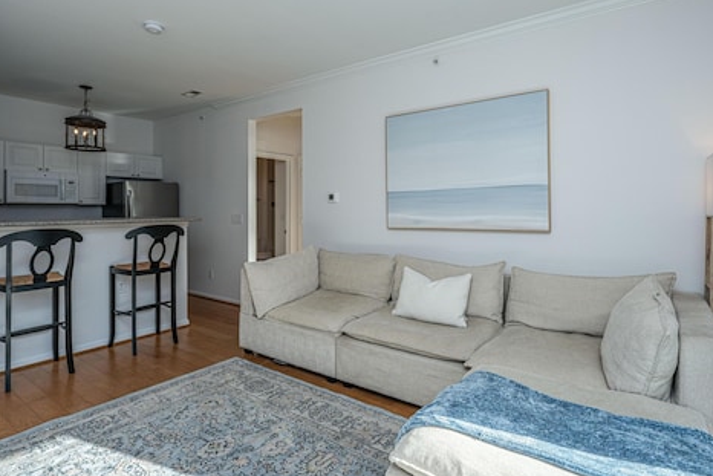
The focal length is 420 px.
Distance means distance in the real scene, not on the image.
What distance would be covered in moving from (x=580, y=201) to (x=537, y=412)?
5.94 ft

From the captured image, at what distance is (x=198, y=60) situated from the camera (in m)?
3.71

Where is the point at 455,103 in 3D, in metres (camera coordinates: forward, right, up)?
(3.34, 0.79, 1.09)

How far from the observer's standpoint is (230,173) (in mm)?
5239

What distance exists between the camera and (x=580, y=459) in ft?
3.90

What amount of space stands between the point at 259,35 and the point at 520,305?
275 centimetres

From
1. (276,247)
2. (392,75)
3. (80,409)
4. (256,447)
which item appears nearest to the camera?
(256,447)

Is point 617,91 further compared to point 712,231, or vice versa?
point 617,91

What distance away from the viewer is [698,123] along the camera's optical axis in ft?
8.14

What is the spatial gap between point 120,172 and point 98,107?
88cm

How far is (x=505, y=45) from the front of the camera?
309cm

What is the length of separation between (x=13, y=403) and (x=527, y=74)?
13.3 ft

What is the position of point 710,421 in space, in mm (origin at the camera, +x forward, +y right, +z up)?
(1820, 1469, -755)

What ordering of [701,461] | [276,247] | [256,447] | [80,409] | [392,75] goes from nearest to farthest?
[701,461]
[256,447]
[80,409]
[392,75]
[276,247]

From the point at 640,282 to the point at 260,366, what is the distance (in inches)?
102

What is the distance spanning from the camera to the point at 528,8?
9.10ft

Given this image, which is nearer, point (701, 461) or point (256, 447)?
point (701, 461)

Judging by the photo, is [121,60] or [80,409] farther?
[121,60]

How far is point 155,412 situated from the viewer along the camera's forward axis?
8.27 feet

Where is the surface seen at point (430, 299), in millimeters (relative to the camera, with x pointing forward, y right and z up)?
(2886, 499, -405)

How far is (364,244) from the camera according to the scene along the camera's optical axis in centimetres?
402

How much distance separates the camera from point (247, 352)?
11.8 feet

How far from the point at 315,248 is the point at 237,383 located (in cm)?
146
